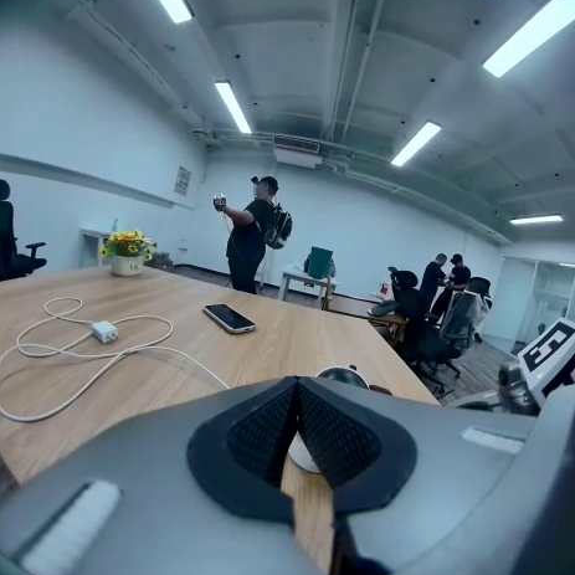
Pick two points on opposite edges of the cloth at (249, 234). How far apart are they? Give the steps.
Actual span ≈ 59.9 cm
Endpoints: (242, 259), (260, 200)
Apparent span = √((260 − 242)² + (259 − 200)²) = 62 px
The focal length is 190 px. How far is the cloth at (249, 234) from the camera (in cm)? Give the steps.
Depth = focal length × actual span ÷ apparent span = 190 × 59.9 ÷ 62 = 183.6 cm
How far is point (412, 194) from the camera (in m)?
3.317
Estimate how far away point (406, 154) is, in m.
2.248
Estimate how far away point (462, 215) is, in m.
3.244
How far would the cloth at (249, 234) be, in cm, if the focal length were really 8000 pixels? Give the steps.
Depth = focal length × actual span ÷ apparent span = 8000 × 59.9 ÷ 62 = 7729.0 cm
